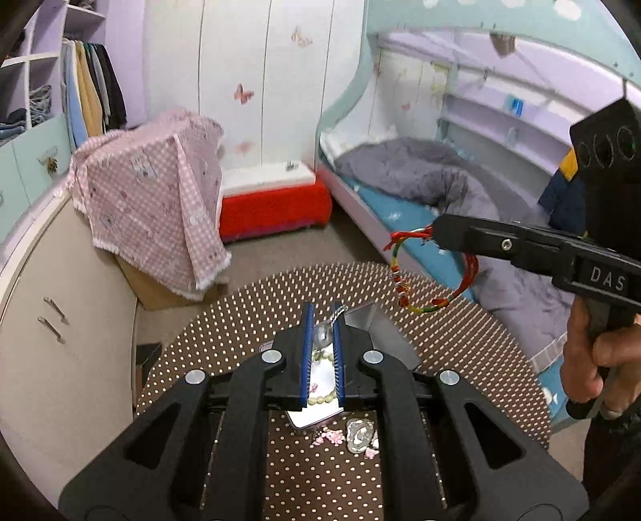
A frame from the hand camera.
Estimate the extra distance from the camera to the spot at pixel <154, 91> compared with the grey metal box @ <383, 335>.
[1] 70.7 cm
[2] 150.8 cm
1
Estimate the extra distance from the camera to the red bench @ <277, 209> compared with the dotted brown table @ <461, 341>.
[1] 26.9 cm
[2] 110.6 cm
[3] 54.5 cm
2
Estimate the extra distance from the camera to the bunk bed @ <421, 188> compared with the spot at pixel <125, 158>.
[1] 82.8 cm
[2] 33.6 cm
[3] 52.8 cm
3
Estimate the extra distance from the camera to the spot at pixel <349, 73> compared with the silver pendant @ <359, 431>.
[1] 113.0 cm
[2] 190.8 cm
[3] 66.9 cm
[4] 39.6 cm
1
